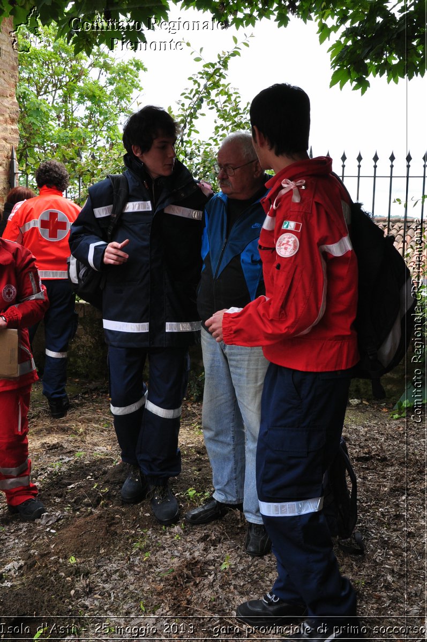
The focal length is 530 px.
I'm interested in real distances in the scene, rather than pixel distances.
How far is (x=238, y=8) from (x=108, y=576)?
290 centimetres

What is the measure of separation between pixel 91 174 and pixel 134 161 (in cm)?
362

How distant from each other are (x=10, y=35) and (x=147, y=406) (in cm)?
481

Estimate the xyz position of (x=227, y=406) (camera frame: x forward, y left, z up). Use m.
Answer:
(2.79, -0.08, -0.45)

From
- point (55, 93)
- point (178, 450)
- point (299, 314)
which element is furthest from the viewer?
point (55, 93)

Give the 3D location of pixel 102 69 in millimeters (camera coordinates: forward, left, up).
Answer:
(14586, 3027, 6881)

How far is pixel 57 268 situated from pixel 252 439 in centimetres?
313

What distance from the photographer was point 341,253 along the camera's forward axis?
180 centimetres

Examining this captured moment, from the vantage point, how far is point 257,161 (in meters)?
2.57

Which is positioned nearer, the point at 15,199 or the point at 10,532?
the point at 10,532

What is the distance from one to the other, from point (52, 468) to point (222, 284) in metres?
2.10

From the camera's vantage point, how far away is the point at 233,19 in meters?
2.85

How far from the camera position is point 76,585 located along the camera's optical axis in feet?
8.07

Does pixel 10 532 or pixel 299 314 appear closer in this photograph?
pixel 299 314

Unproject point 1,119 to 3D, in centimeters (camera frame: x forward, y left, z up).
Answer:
(629, 250, 237)

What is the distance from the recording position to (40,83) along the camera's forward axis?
1349 centimetres

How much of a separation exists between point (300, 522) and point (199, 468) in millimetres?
1936

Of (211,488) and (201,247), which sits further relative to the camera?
(211,488)

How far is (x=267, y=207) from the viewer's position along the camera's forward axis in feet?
6.44

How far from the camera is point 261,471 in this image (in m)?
1.95

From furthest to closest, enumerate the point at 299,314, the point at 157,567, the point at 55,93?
the point at 55,93
the point at 157,567
the point at 299,314

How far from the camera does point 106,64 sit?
1271 centimetres

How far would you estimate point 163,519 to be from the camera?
2949 mm
